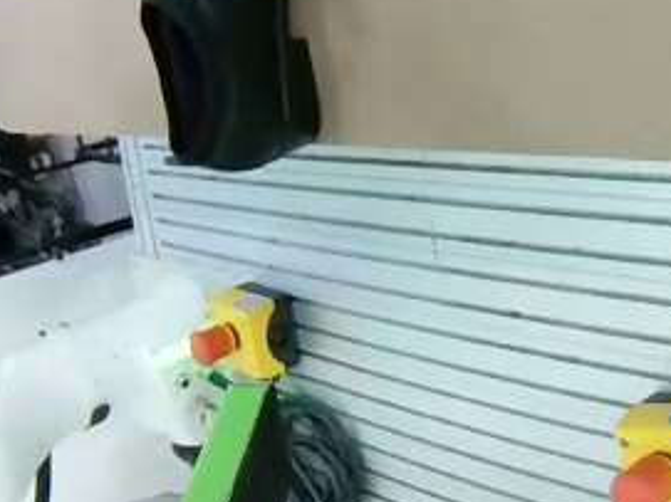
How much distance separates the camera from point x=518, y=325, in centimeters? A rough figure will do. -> Seen from the camera, point x=518, y=325 lies at a depth of 71 centimeters.
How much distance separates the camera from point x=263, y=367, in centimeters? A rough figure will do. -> Seen from the camera, point x=263, y=367 lies at a depth of 93 centimeters.
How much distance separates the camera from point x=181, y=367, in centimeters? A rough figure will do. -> Seen from the camera, point x=181, y=367 lies at a depth of 100 centimeters.
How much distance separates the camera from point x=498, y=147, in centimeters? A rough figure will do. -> Seen from the camera, point x=498, y=147 lies at a depth of 49 centimeters.
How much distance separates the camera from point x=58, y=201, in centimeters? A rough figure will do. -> Seen from the camera, point x=58, y=201 lies at a depth of 328 centimeters.
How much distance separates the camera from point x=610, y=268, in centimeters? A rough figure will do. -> Seen from the camera, point x=610, y=268 lies at a depth of 63 centimeters.
